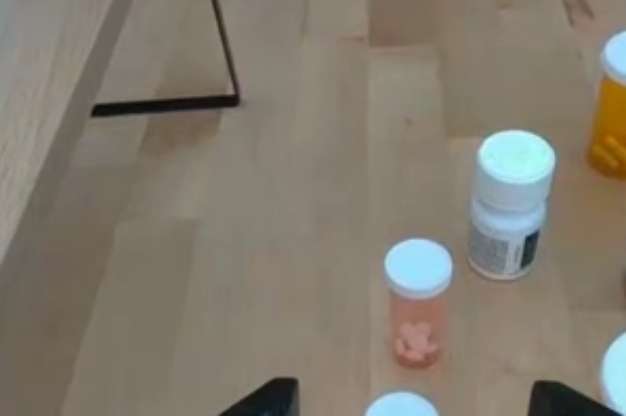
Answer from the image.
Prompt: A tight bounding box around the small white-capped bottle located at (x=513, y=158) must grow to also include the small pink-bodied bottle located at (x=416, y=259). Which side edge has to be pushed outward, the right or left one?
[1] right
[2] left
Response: 2

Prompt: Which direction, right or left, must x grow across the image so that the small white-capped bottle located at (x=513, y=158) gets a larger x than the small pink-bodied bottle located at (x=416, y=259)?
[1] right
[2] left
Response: 1

